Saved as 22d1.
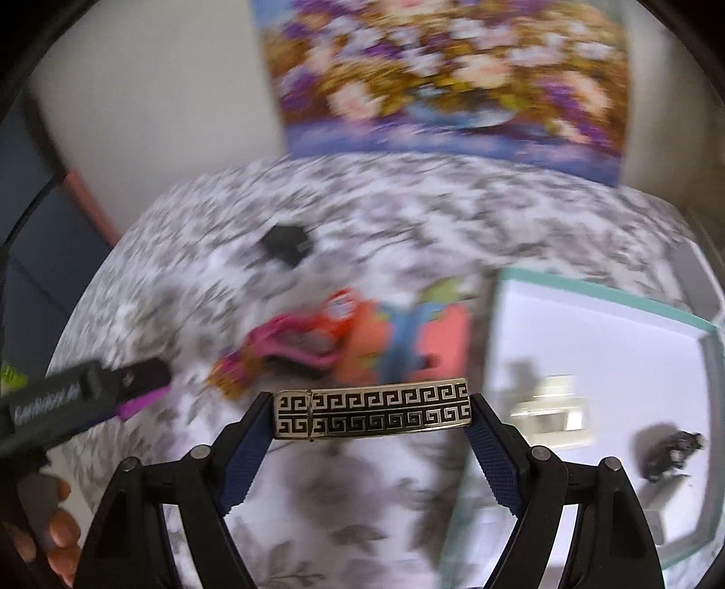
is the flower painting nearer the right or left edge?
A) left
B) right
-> B)
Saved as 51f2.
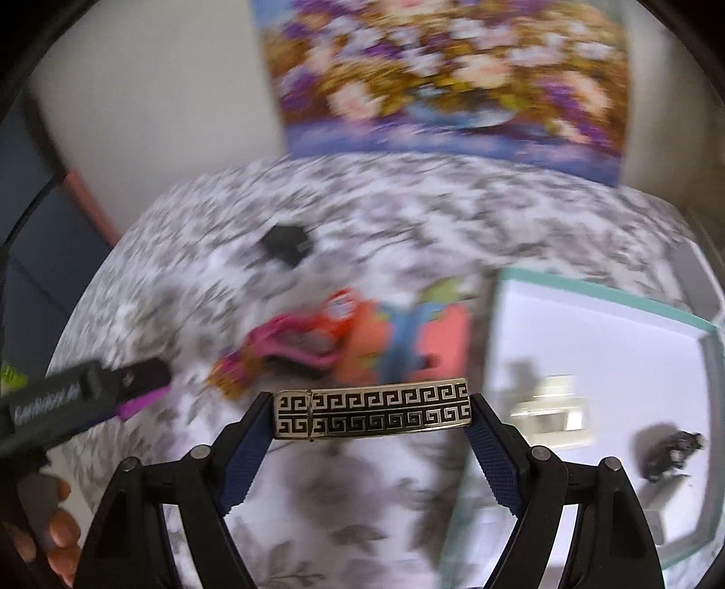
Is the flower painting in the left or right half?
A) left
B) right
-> B)
